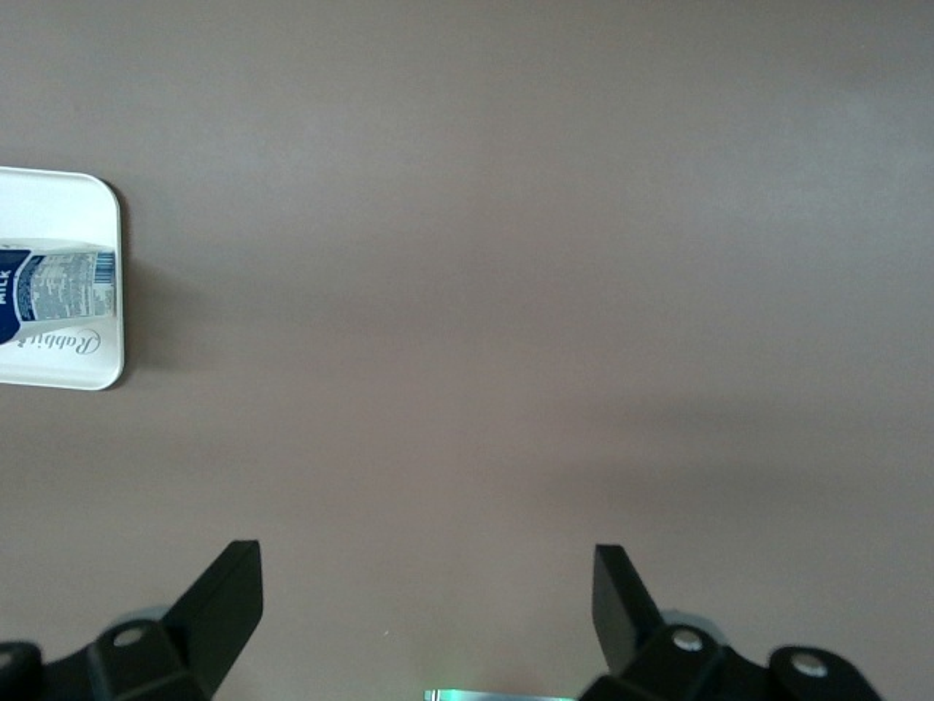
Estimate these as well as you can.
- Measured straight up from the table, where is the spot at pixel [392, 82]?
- about 0 mm
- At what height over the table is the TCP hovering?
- about 426 mm
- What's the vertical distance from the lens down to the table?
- about 576 mm
